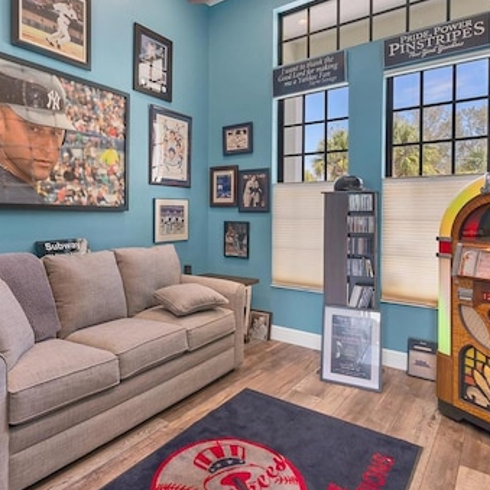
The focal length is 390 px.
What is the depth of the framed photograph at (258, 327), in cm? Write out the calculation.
Edges: (259, 309), (259, 341)
Physical span ≈ 32.0 cm
Span in the image = 341 − 309 = 32 px
Depth = focal length × physical span / span in the image = 390 × 32.0 / 32 = 390.0 cm
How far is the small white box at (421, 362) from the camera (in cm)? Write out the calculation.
Edges: (421, 338), (421, 379)
Physical span ≈ 31.6 cm
Span in the image = 379 − 338 = 41 px
Depth = focal length × physical span / span in the image = 390 × 31.6 / 41 = 300.6 cm
